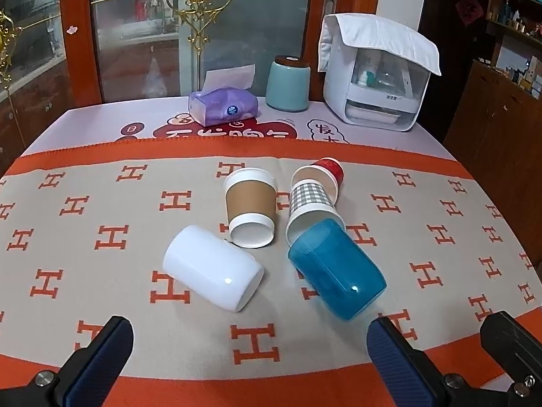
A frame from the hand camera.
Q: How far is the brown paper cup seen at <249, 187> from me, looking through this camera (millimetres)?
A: Around 344 millimetres.
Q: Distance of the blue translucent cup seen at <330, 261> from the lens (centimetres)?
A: Close to 28.5 centimetres.
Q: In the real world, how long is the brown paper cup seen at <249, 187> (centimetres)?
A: Best guess, 10.2 centimetres.
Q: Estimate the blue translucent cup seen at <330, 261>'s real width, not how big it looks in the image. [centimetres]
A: That'd be about 6.7 centimetres.
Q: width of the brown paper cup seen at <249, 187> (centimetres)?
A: It measures about 6.0 centimetres.
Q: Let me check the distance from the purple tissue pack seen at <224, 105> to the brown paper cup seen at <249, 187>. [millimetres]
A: 318 millimetres
